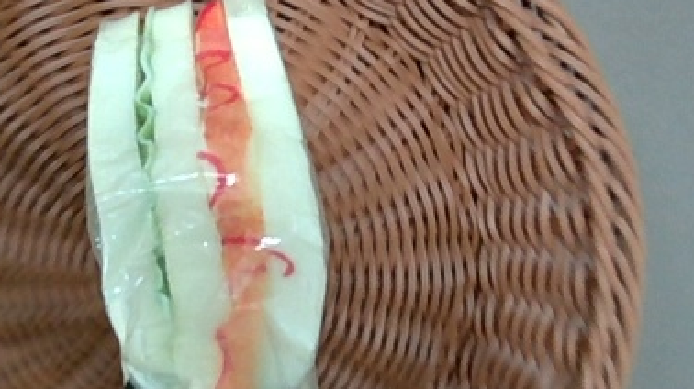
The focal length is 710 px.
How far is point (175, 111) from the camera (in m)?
0.16
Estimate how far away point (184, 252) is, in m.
0.14
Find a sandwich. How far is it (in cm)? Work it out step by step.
Position in the image: (206, 270)
Edge pixels: (104, 304), (325, 279)
Apparent size = √((325 - 104)² + (304 - 279)²) = 222 px
Physical size ≈ 4.5 cm
Depth = focal length · physical size / apparent size = 710 · 4.5 / 222 = 14.4 cm
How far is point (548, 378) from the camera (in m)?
0.23
